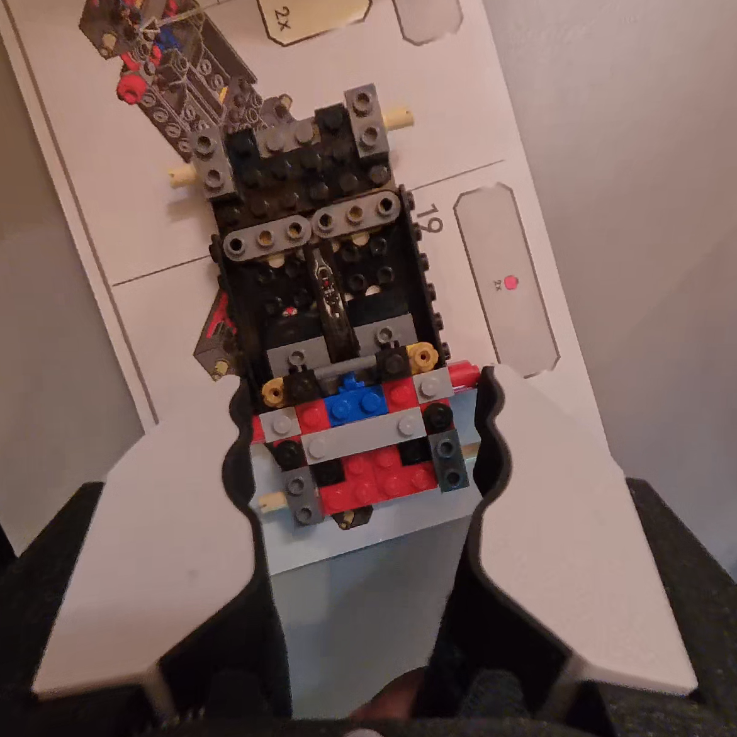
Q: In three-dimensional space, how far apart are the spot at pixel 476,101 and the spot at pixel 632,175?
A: The vector from the spot at pixel 476,101 to the spot at pixel 632,175 has a length of 49 millimetres.
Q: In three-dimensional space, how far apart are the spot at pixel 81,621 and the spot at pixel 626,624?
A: The vector from the spot at pixel 81,621 to the spot at pixel 626,624 has a length of 72 millimetres.
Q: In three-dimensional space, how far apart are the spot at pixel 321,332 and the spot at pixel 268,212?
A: The vector from the spot at pixel 321,332 to the spot at pixel 268,212 has a length of 35 millimetres.
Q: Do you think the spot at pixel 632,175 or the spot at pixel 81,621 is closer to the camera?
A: In this photo, of the spot at pixel 632,175 and the spot at pixel 81,621, the one closer to the camera is the spot at pixel 81,621.
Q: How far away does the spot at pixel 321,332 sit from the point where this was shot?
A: The estimated depth of the spot at pixel 321,332 from the camera is 141 millimetres.
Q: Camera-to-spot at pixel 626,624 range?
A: The camera sees the spot at pixel 626,624 at a depth of 63 millimetres.
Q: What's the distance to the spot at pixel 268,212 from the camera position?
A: The spot at pixel 268,212 sits 140 millimetres from the camera.
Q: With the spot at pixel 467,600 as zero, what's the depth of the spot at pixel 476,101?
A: The distance from the camera to the spot at pixel 476,101 minus the distance to the spot at pixel 467,600 comes out to 75 millimetres.
